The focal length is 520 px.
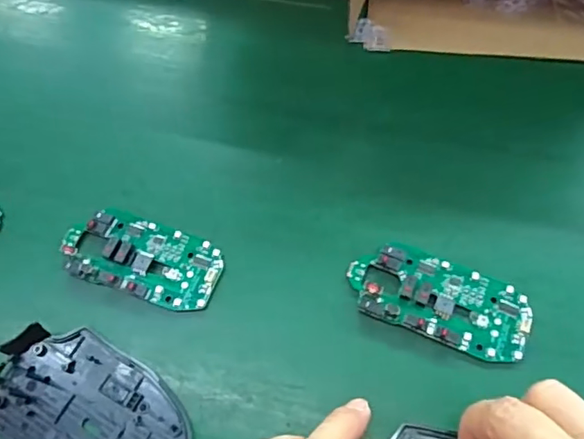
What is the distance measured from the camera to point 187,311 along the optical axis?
0.971 ft

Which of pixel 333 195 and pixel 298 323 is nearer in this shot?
pixel 298 323

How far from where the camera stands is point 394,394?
0.269 metres

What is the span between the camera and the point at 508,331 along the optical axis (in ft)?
0.895

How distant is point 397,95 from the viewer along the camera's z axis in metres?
0.348

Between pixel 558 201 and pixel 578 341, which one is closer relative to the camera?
pixel 578 341

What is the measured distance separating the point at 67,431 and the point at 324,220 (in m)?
0.180

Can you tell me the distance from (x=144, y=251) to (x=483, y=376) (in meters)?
0.201

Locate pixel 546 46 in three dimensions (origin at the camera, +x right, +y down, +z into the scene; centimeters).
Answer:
(17.7, -12.0, 35.5)

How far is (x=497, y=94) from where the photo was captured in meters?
0.338

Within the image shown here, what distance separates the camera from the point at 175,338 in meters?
0.292

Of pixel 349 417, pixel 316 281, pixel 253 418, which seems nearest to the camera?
pixel 349 417

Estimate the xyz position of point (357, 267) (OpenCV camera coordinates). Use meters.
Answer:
(0.037, 0.027, 0.295)

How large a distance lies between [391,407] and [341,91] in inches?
8.00

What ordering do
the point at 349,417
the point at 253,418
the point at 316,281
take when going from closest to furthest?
1. the point at 349,417
2. the point at 253,418
3. the point at 316,281

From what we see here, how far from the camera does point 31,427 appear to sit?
0.901 feet

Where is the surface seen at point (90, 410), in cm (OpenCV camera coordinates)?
(-10.6, 10.1, 27.8)

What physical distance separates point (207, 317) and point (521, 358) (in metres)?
0.169

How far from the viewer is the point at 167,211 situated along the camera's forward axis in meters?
0.322

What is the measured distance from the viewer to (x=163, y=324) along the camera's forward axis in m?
0.295

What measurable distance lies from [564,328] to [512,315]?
2.8 cm

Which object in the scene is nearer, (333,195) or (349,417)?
(349,417)

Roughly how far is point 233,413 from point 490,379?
133mm
